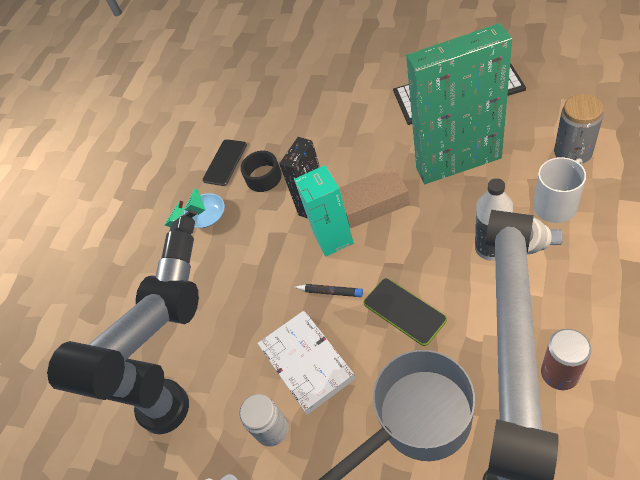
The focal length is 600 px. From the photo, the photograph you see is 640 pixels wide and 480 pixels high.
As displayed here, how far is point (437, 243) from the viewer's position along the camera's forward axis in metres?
1.283

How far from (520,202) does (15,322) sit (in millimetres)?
1172

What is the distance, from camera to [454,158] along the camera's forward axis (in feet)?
4.364

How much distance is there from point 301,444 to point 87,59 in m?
1.430

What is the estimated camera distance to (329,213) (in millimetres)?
1208

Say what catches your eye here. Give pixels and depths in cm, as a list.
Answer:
- box (374, 196): 131.8 cm
- marker (331, 290): 124.9 cm

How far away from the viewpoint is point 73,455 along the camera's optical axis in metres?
1.174

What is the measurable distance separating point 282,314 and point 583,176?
670mm

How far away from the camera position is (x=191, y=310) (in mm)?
1100

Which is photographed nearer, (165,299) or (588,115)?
(165,299)

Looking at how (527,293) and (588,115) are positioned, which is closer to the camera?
(527,293)

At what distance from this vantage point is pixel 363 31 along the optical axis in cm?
172.2

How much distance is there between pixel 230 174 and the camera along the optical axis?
59.06 inches

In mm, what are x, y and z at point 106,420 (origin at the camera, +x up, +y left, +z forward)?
(-362, 428, 1202)

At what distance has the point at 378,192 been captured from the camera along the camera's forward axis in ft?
4.339

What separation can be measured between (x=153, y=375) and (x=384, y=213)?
60.4cm

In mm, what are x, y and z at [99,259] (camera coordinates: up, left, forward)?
(-47, 529, 1438)
